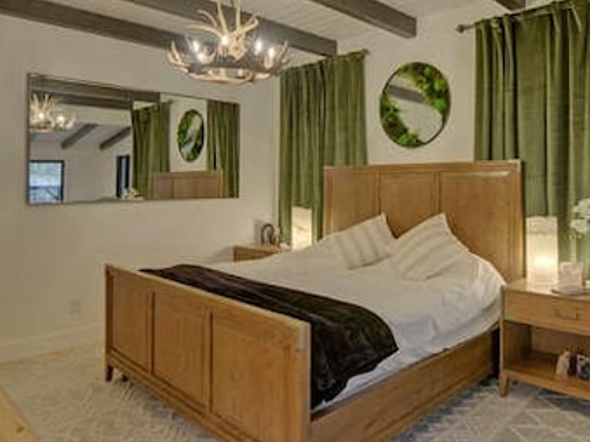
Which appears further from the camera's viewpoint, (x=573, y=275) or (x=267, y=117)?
(x=267, y=117)

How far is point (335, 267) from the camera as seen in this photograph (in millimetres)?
3938

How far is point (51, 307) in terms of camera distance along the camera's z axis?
4.49 m

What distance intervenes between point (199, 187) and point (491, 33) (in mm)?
3093

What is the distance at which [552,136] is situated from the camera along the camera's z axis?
3.34 m

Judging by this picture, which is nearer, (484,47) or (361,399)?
(361,399)

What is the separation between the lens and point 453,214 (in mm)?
3922

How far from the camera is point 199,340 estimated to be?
2723 millimetres

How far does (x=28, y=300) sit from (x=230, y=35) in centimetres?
277

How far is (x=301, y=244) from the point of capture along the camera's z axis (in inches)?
202

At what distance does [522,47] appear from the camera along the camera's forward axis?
3527 millimetres

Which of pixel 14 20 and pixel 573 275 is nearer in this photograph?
pixel 573 275

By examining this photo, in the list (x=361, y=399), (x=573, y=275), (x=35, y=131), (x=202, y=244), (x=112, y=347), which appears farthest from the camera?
(x=202, y=244)

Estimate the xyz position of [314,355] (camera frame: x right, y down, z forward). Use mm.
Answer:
(92, 574, 2184)

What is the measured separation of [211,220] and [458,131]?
2677mm

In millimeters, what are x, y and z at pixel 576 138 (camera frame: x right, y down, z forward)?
(1917, -560, 3235)

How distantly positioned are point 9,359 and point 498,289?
373 centimetres

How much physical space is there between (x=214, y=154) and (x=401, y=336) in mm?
3316

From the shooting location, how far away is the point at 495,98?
145 inches

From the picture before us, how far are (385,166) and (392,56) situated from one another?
1020 millimetres

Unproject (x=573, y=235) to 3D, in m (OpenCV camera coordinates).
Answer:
(1.90, 0.10, 3.26)

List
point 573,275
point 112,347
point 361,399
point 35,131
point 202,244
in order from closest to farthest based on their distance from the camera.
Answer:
point 361,399
point 573,275
point 112,347
point 35,131
point 202,244

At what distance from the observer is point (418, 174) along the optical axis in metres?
4.20
